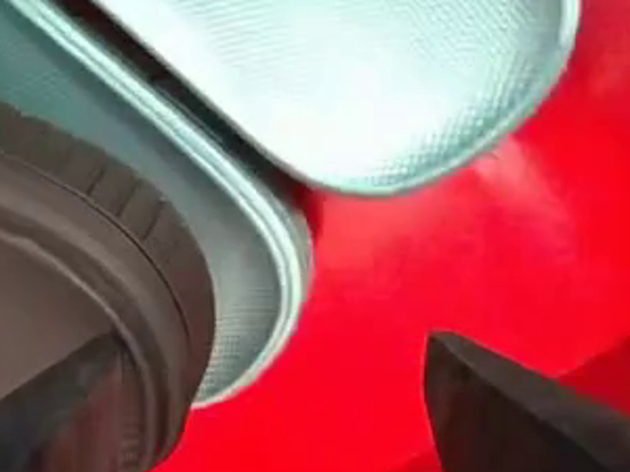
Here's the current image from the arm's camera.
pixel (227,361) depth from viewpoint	17.2 cm
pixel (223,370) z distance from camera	17.3 cm
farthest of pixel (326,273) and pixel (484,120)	pixel (326,273)
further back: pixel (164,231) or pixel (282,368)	pixel (282,368)
